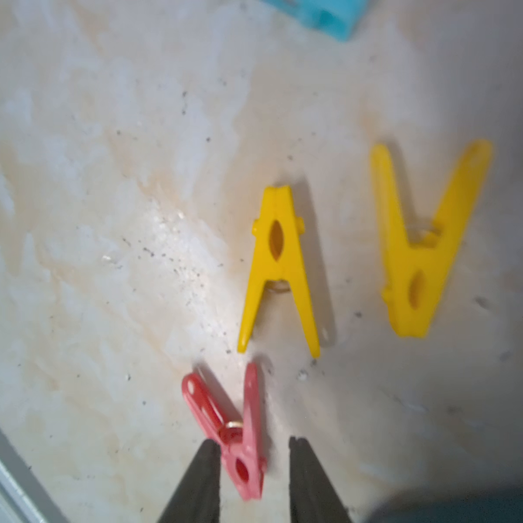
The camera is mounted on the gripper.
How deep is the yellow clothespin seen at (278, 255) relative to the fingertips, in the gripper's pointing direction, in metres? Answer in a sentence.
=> Measured along the approach axis, the fingertips are short of the yellow clothespin seen at (278, 255) by 0.03 metres.
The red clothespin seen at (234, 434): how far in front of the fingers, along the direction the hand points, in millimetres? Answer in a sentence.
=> Along where the gripper points, the separation between its tips and the red clothespin seen at (234, 434) is 19 millimetres.
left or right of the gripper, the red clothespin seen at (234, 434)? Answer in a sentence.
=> For alignment with the red clothespin seen at (234, 434), the direction of travel is left.
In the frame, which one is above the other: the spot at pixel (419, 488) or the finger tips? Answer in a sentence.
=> In the frame, the finger tips are above the spot at pixel (419, 488).
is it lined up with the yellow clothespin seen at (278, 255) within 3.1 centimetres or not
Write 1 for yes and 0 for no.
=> 0
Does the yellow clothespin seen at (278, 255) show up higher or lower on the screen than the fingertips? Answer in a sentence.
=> In the frame, the yellow clothespin seen at (278, 255) appears higher than the fingertips.
